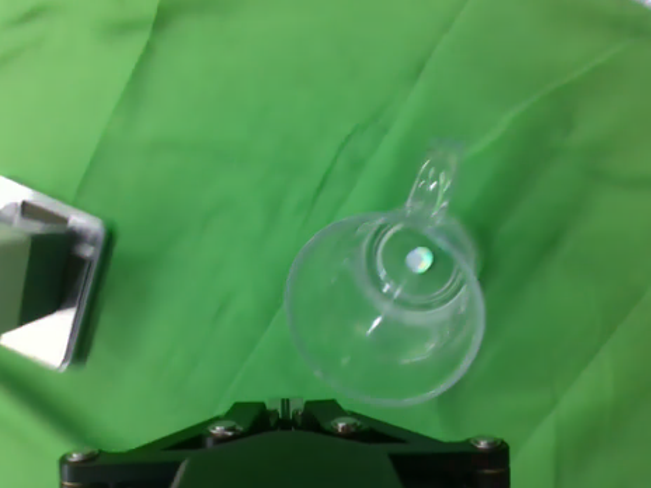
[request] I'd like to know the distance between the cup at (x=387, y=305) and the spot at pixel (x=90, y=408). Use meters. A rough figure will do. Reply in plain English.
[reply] Measured point to point, the cup at (x=387, y=305) and the spot at pixel (x=90, y=408) are 0.27 m apart.
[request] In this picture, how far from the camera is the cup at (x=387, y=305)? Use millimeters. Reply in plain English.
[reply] From the viewpoint of this photo, the cup at (x=387, y=305) is 417 mm away.
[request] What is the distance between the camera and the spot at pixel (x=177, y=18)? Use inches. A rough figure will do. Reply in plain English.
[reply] The z-distance from the camera to the spot at pixel (x=177, y=18) is 17 in.
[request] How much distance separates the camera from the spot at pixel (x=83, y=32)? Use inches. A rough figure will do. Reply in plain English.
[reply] In camera coordinates, the spot at pixel (x=83, y=32) has a depth of 18 in.
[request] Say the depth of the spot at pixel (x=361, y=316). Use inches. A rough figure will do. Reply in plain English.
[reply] The camera is separated from the spot at pixel (x=361, y=316) by 17 in.
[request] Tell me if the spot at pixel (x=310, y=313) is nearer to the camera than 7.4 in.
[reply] nope
